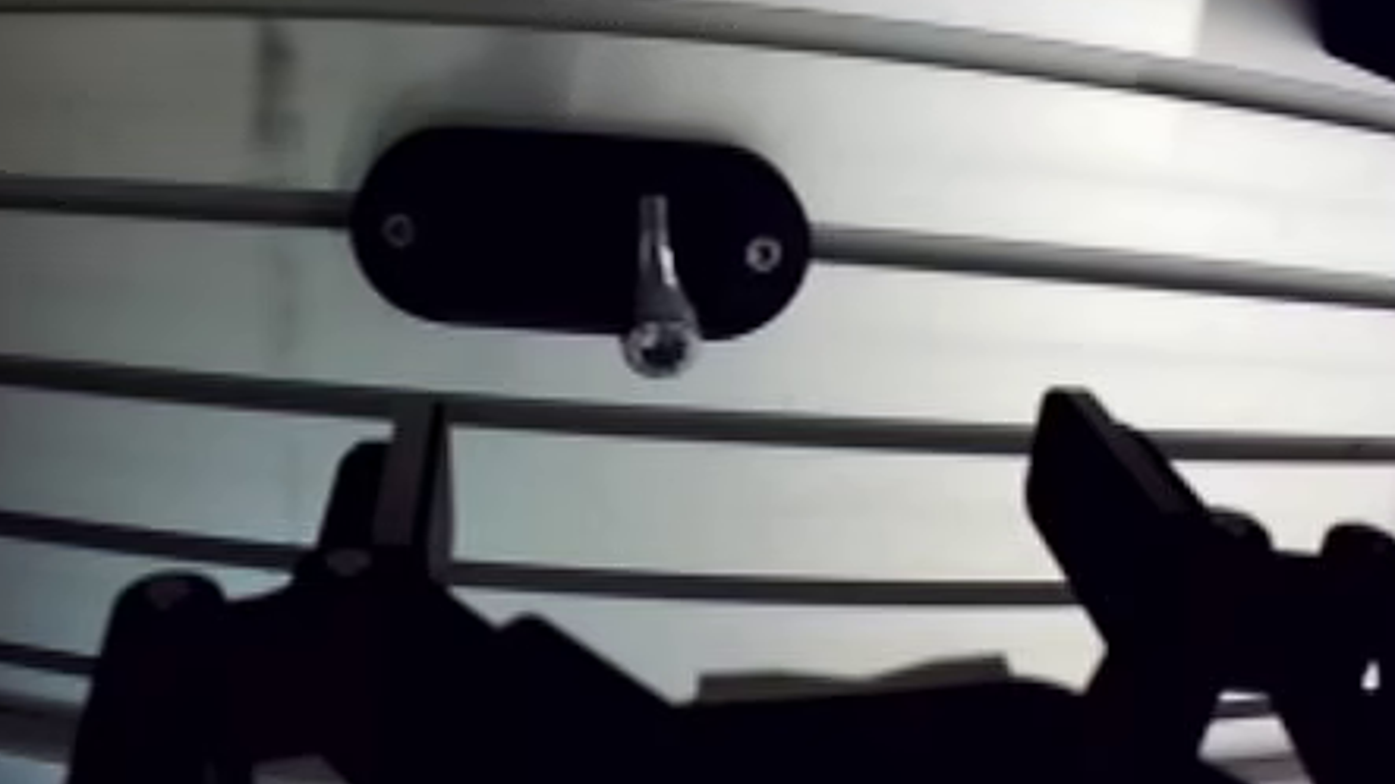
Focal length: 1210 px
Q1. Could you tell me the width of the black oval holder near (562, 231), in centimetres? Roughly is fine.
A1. 4 cm

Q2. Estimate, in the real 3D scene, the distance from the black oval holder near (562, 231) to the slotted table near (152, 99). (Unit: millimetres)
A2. 101 mm

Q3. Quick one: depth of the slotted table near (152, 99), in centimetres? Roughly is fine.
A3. 27 cm

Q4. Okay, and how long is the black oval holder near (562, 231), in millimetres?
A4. 104 mm

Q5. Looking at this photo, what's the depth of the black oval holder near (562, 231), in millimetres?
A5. 267 mm

